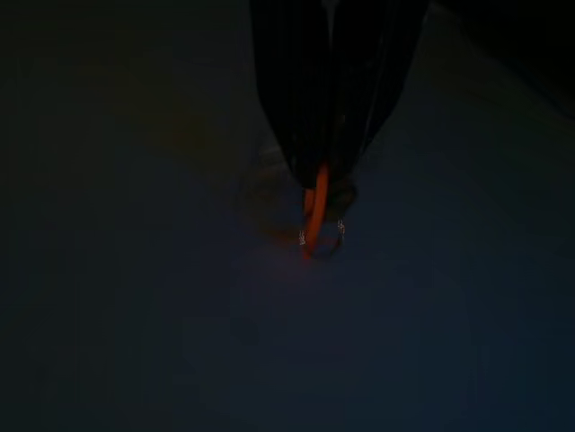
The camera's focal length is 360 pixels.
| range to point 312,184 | 95 mm. |
